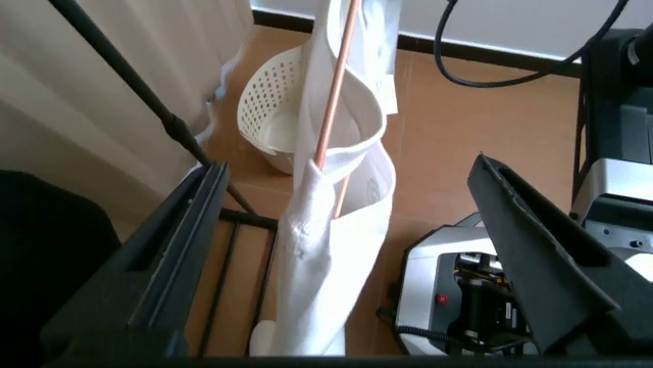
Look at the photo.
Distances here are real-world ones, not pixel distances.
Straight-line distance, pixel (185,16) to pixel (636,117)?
44.1 inches
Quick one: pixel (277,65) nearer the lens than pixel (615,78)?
no
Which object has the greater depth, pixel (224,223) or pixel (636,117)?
pixel (224,223)
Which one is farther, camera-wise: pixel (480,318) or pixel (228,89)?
pixel (228,89)
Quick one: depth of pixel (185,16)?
40.3 inches
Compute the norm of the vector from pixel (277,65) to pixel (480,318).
43.1 inches
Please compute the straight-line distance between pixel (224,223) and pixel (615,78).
46.8 inches
